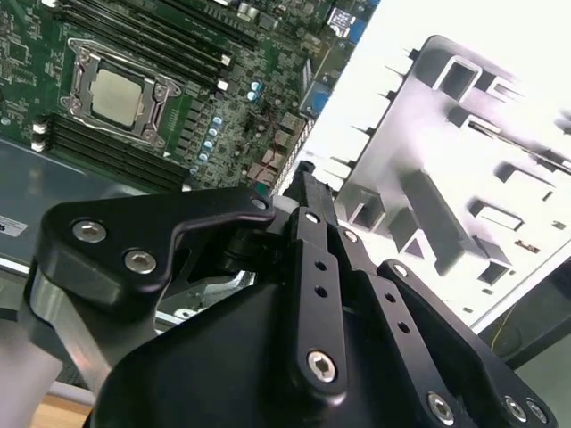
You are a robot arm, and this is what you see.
**Give the depth of point (531,328) relative to the camera.
A) 108.5 cm
B) 171.4 cm**
B

**Give the depth of point (49,40) relative to the camera.
A) 30.5 cm
B) 8.2 cm
C) 4.3 cm
D) 15.8 cm**
A

**Give the depth of the motherboard at (134,53) relative to the camera.
A) 13.0 cm
B) 30.7 cm
C) 20.0 cm**
B

**Give the depth of point (358,205) relative to the camera.
A) 16.2 cm
B) 77.1 cm
C) 7.4 cm
D) 35.4 cm**
D

**Give the depth of point (249,171) relative to the camera.
A) 69.3 cm
B) 33.3 cm**
B

**Give the depth of point (251,389) relative to the camera.
A) 6.3 cm
B) 2.8 cm
C) 4.2 cm
D) 9.4 cm**
A

**Distance of point (375,248) from the lens?
A) 43.5 cm
B) 71.5 cm**
A

**Work out how far point (377,376) is from the camera's viewpoint.
A) 7.7 cm
B) 25.2 cm
C) 4.3 cm
D) 13.9 cm**
A

